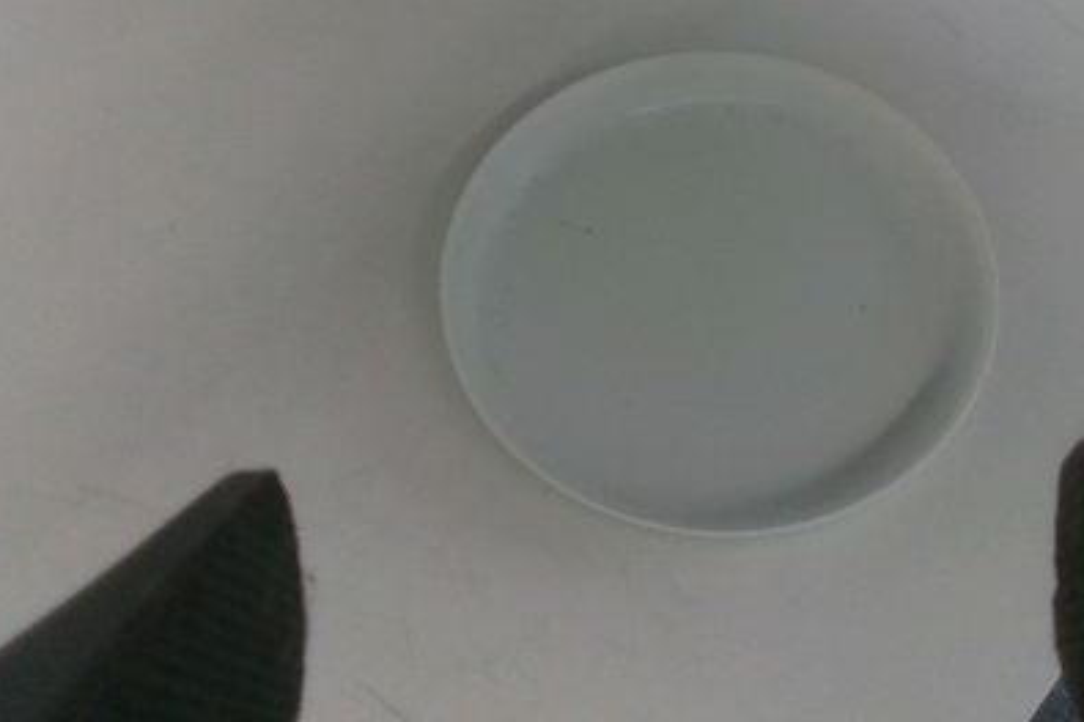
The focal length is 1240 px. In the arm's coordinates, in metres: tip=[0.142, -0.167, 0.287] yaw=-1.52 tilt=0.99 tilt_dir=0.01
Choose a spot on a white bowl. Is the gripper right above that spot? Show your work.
White bowl: pixel (717, 284)
Going straight down, the gripper lands: below the image
Gap right in the image: about 0.033 m
Gap up in the image: about 0.199 m
Image right, in the arm's axes = (cos(yaw), sin(yaw)) = (cos(-1.52), sin(-1.52)) = (0.051, -0.999)
Image up, in the arm's axes = (-sin(yaw), cos(yaw)) = (0.999, 0.051)
Move = gap right * image right + gap up * image up = 0.033 * (0.051, -0.999) + 0.199 * (0.999, 0.051) = (0.200, -0.023) m
Goal = tip + move = (0.142, -0.167) + (0.200, -0.023) = (0.342, -0.190) m
Length of the move = sqrt(0.200^2 + (-0.023)^2) = 0.201 m
Lined up (within 0.02 m)? 0.201 >= 0.02, so no
